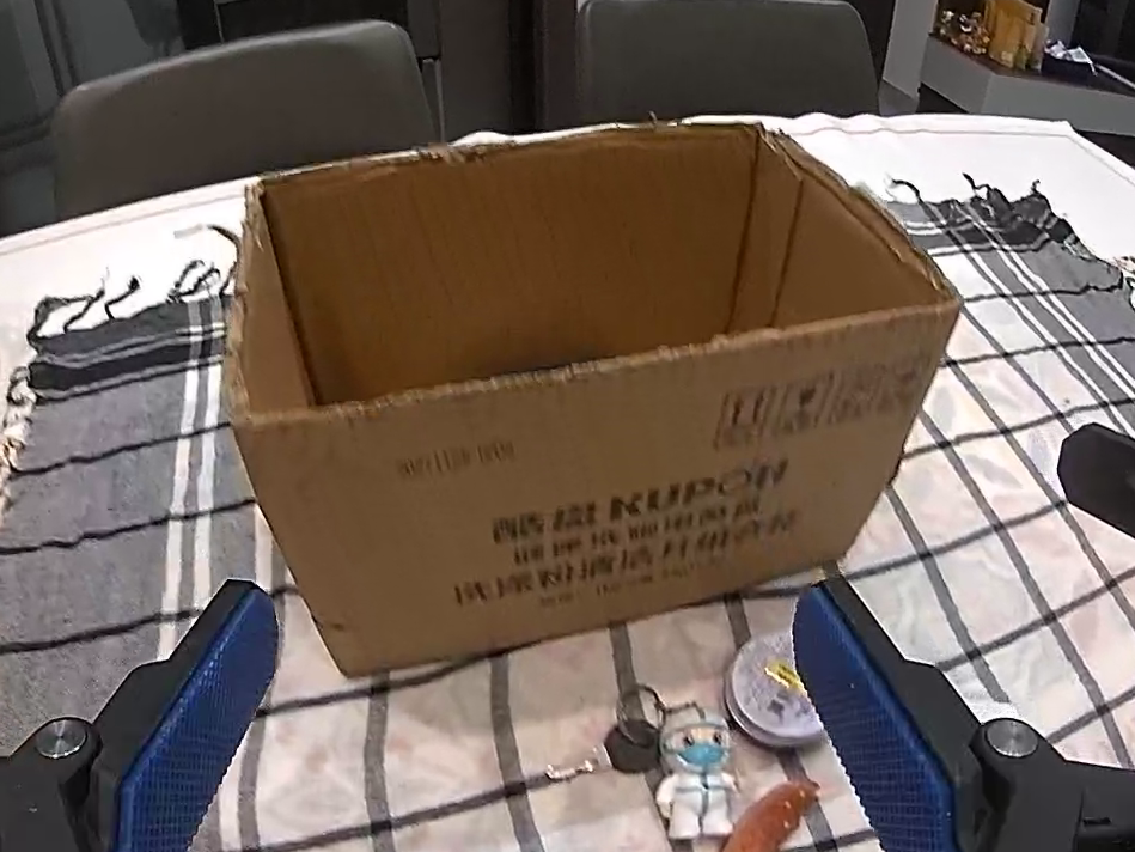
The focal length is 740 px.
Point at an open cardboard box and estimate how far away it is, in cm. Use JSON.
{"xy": [604, 464], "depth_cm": 21.8}
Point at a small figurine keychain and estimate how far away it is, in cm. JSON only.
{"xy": [694, 770], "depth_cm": 23.3}
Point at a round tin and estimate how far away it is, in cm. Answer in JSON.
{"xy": [766, 686], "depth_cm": 25.7}
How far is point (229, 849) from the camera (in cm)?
22.4
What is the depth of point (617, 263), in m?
0.348
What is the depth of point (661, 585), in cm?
28.0
